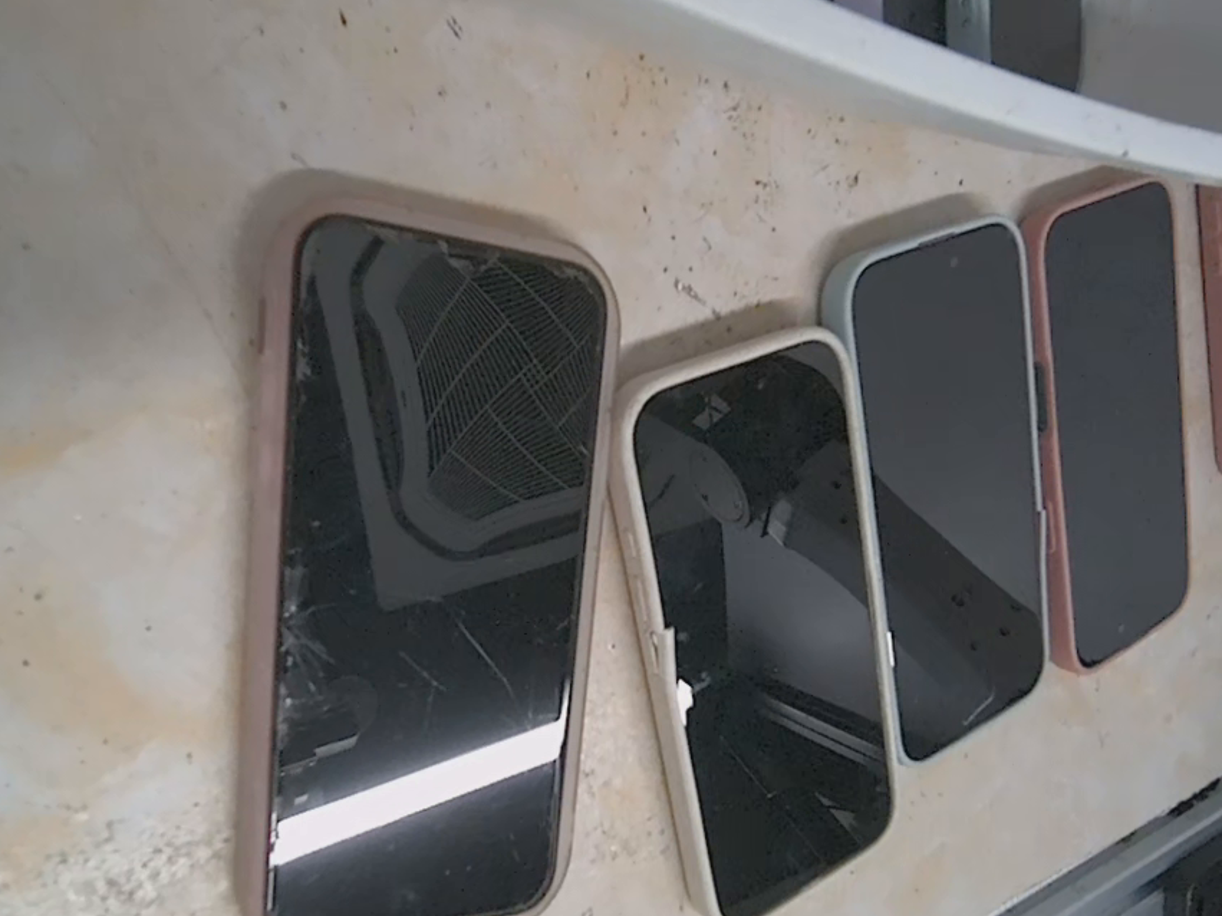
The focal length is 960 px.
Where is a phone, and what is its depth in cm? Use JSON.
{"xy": [435, 353], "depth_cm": 20.6}
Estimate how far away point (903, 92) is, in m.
0.166
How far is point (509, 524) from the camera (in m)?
0.222
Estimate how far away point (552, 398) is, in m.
0.222
